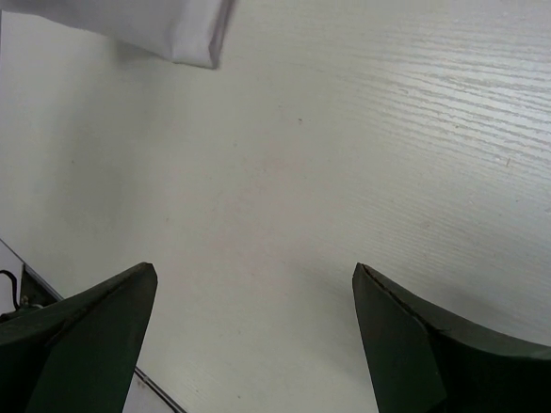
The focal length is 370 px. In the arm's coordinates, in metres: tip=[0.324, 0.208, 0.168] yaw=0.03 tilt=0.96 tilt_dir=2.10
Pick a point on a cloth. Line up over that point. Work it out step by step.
Cloth: pixel (180, 30)
Spot straight below the gripper: (377, 240)
Gap right in the picture ~ -0.202 m
Gap up in the picture ~ 0.199 m
Picture right, in the arm's axes = (cos(yaw), sin(yaw)) = (cos(0.03), sin(0.03)) = (1.000, 0.030)
Picture up, in the arm's axes = (-sin(yaw), cos(yaw)) = (-0.030, 1.000)
Move = gap right * picture right + gap up * picture up = -0.202 * (1.000, 0.030) + 0.199 * (-0.030, 1.000) = (-0.208, 0.193) m
New position = tip + move = (0.324, 0.208) + (-0.208, 0.193) = (0.116, 0.401) m
Distance to move = sqrt((-0.208)**2 + 0.193**2) = 0.284 m
Lined up before the move (within 0.02 m)? 0.284 >= 0.02, so no
